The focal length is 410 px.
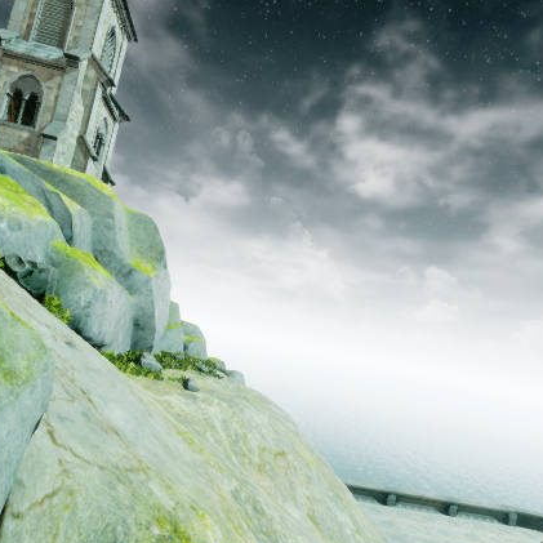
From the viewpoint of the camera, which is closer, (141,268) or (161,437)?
(161,437)

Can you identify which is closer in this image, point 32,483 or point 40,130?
point 32,483

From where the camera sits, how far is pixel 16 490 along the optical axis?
12.6 feet

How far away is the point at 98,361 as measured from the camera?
752 cm

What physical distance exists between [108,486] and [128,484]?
32cm

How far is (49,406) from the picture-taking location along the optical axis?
481cm

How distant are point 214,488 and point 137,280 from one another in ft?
43.3

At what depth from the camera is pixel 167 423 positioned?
25.1ft

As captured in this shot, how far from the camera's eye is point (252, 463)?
12.6 m

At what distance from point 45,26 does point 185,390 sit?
78.8ft

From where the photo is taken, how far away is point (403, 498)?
22.1m

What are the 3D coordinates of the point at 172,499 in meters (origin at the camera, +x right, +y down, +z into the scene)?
(-1.28, 2.97, 5.06)

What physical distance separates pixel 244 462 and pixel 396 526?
1187 centimetres

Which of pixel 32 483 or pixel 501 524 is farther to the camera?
pixel 501 524

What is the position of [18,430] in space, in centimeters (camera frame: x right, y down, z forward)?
(-238, 151, 376)

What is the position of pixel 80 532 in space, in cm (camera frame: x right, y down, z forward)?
(-191, 262, 390)

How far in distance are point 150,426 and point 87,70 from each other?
82.9 ft

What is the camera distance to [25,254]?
12744 millimetres

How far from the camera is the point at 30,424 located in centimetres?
402

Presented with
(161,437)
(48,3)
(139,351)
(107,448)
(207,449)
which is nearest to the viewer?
(107,448)

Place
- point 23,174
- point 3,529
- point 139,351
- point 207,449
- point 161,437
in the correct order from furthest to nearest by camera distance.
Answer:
1. point 139,351
2. point 23,174
3. point 207,449
4. point 161,437
5. point 3,529

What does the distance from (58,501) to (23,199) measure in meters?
12.7

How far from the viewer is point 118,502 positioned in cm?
435
